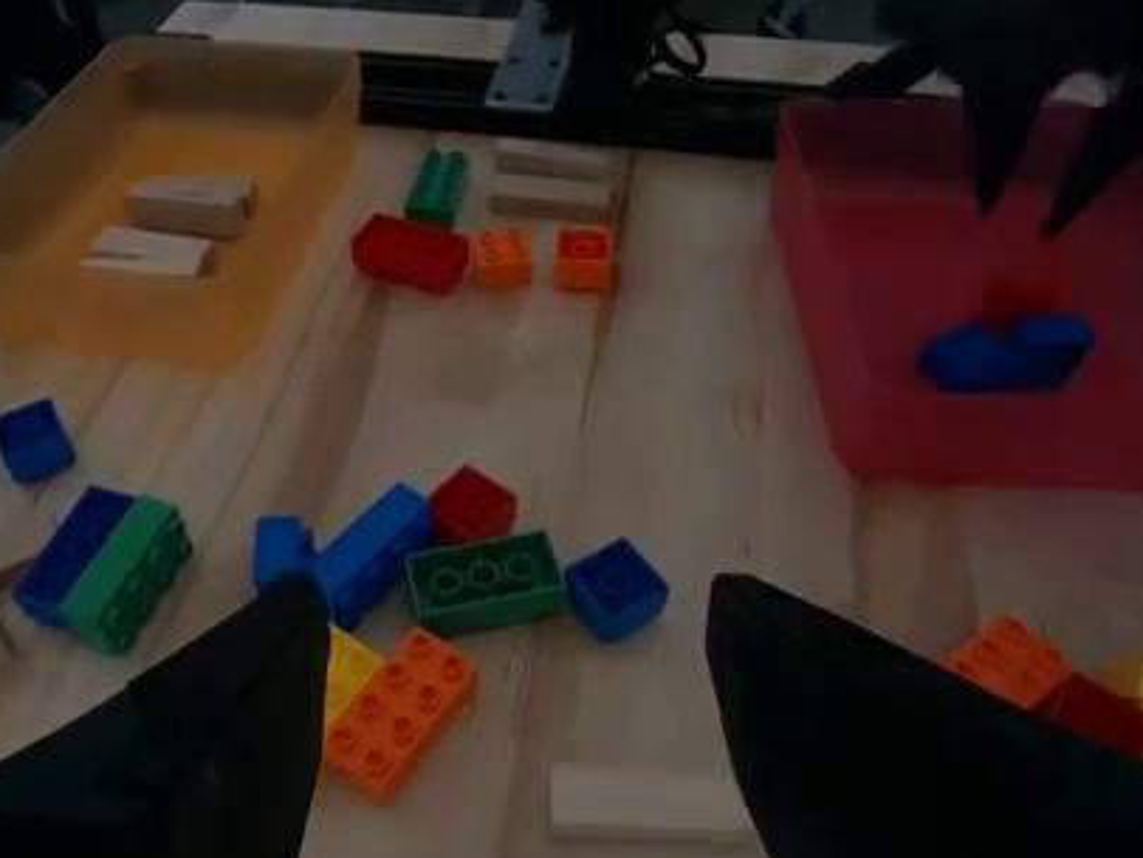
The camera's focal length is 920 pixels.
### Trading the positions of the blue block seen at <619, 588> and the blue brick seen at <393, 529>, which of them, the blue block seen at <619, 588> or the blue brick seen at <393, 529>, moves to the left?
the blue block

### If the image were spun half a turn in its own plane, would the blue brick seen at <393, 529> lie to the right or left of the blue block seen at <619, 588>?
right

